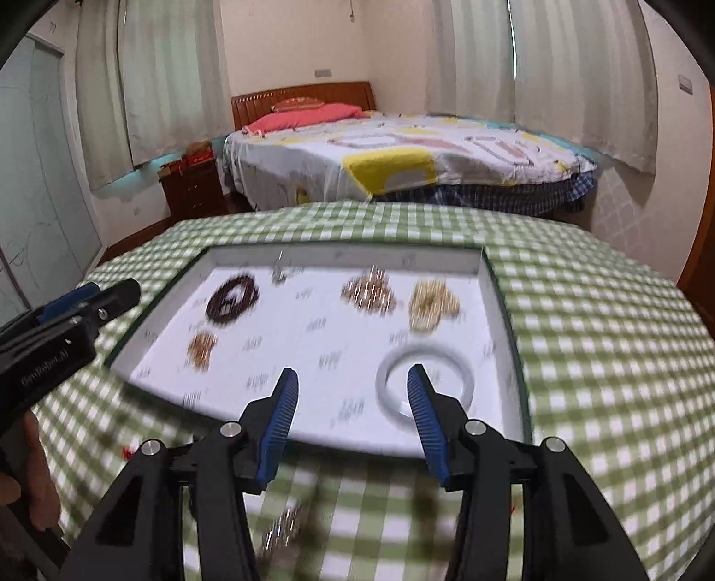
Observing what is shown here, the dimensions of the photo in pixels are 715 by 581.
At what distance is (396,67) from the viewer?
1.910m

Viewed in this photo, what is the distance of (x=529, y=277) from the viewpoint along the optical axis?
277mm

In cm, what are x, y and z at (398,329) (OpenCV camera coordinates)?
(3.4, 3.2, 23.1)

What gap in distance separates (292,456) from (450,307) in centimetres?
17.1

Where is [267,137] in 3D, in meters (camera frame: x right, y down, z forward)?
(-0.504, -0.878, 1.383)

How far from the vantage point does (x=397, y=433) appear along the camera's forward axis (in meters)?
0.158

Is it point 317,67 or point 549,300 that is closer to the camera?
point 549,300

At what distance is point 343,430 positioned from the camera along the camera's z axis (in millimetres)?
163

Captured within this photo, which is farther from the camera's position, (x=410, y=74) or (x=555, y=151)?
(x=410, y=74)

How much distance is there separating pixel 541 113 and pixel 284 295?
1687 mm

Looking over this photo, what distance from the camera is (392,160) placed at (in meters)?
0.531

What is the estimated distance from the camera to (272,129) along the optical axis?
1.692m

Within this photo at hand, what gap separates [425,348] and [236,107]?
2486 mm

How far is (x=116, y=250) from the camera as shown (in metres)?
1.763

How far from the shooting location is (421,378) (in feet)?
0.344

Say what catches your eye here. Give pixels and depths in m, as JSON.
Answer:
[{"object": "white tray", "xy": [488, 286], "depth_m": 0.236}]

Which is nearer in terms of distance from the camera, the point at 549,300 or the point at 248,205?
the point at 549,300

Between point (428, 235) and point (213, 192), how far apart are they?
2021mm
